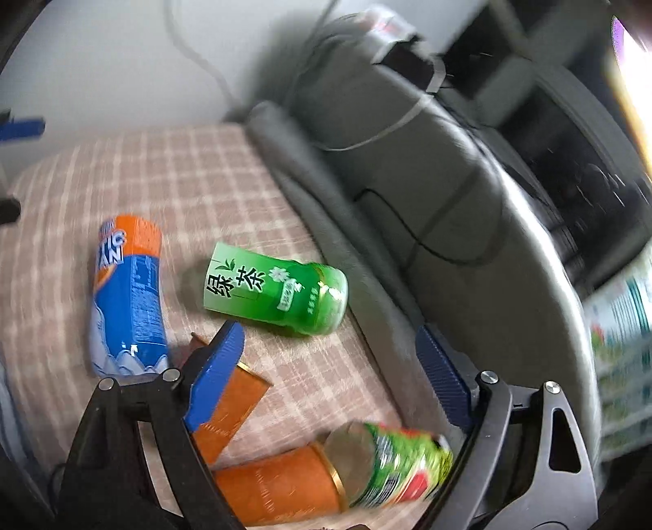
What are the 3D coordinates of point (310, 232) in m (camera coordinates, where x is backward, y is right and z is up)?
(-0.298, -0.021, 0.030)

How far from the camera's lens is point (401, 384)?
0.223 metres

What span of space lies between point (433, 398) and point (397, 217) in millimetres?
190

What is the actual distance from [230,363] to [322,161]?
0.912 ft

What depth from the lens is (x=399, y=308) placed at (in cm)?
24.5

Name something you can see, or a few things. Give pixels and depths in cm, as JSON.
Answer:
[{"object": "green tea cup", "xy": [277, 289], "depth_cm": 18.6}]

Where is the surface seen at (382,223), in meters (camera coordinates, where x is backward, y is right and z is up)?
(-0.270, 0.060, 0.038)

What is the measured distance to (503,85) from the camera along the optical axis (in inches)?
21.85

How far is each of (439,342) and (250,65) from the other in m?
0.448

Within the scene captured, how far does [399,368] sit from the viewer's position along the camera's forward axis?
0.732ft

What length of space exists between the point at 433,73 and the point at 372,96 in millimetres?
78

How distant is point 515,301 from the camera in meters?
0.164

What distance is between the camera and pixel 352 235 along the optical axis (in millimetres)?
276

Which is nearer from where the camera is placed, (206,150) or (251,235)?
(251,235)

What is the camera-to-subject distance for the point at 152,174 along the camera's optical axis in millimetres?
238

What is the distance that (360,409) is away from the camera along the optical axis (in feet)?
0.709

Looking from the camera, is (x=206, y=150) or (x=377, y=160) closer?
(x=377, y=160)

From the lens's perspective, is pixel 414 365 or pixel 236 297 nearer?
pixel 236 297
